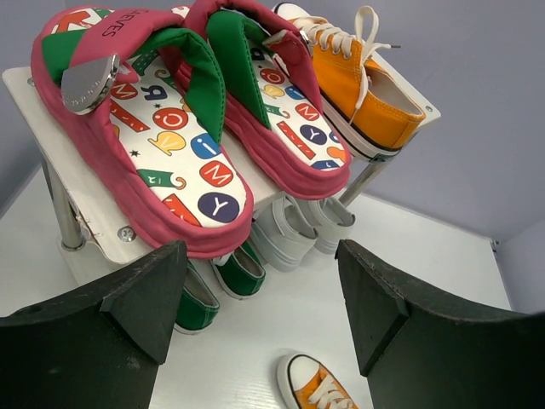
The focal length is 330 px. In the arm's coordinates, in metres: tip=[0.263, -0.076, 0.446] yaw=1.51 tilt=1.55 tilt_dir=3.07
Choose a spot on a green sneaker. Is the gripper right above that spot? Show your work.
Green sneaker: at (241, 276)
Spot straight below the gripper: (160, 395)
Gap right in the image ≈ 0.073 m
Gap up in the image ≈ 0.140 m
Image right, in the arm's axes = (cos(yaw), sin(yaw)) = (cos(1.51), sin(1.51)) = (0.061, 0.998)
Image up, in the arm's axes = (-sin(yaw), cos(yaw)) = (-0.998, 0.061)
Move = gap right × image right + gap up × image up = 0.073 × (0.061, 0.998) + 0.140 × (-0.998, 0.061) = (-0.135, 0.081) m
Goal = tip + move = (0.263, -0.076) + (-0.135, 0.081) = (0.128, 0.005) m
Distance to move = √((-0.135)² + 0.081²) = 0.157 m
Lined up (within 0.02 m)? 0.157 ≥ 0.02, so no
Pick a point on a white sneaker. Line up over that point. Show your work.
White sneaker: at (283, 234)
Spot straight below the gripper: (160, 395)
Gap right in the image ≈ 0.129 m
Gap up in the image ≈ 0.211 m
Image right, in the arm's axes = (cos(yaw), sin(yaw)) = (cos(1.51), sin(1.51)) = (0.061, 0.998)
Image up, in the arm's axes = (-sin(yaw), cos(yaw)) = (-0.998, 0.061)
Move = gap right × image right + gap up × image up = 0.129 × (0.061, 0.998) + 0.211 × (-0.998, 0.061) = (-0.203, 0.142) m
Goal = tip + move = (0.263, -0.076) + (-0.203, 0.142) = (0.060, 0.066) m
Distance to move = √((-0.203)² + 0.142²) = 0.248 m
Lined up before moving (within 0.02 m)? 0.248 ≥ 0.02, so no
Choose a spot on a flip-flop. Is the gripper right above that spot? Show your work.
Flip-flop: at (150, 146)
Spot straight below the gripper: (160, 395)
Gap right in the image ≈ -0.064 m
Gap up in the image ≈ 0.089 m
Image right, in the arm's axes = (cos(yaw), sin(yaw)) = (cos(1.51), sin(1.51)) = (0.061, 0.998)
Image up, in the arm's axes = (-sin(yaw), cos(yaw)) = (-0.998, 0.061)
Move = gap right × image right + gap up × image up = -0.064 × (0.061, 0.998) + 0.089 × (-0.998, 0.061) = (-0.093, -0.058) m
Goal = tip + move = (0.263, -0.076) + (-0.093, -0.058) = (0.170, -0.134) m
Distance to move = √((-0.093)² + (-0.058)²) = 0.110 m
Lined up (within 0.02 m)? 0.110 ≥ 0.02, so no
